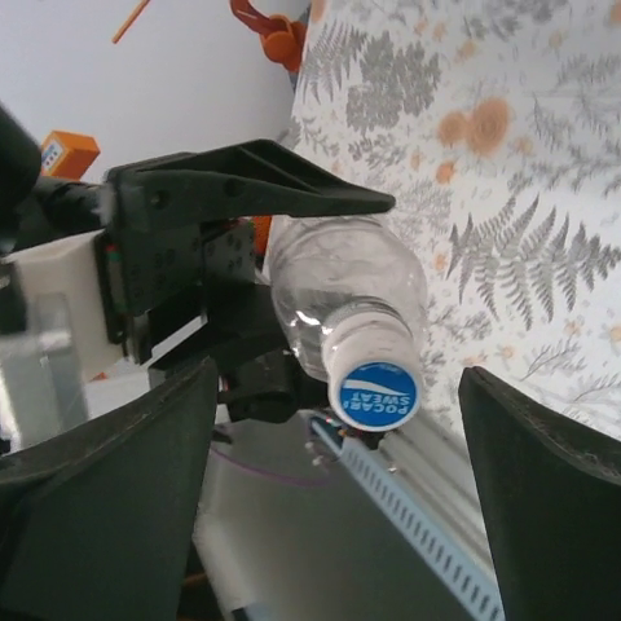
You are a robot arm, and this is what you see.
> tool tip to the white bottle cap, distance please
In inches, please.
0.4 inches.
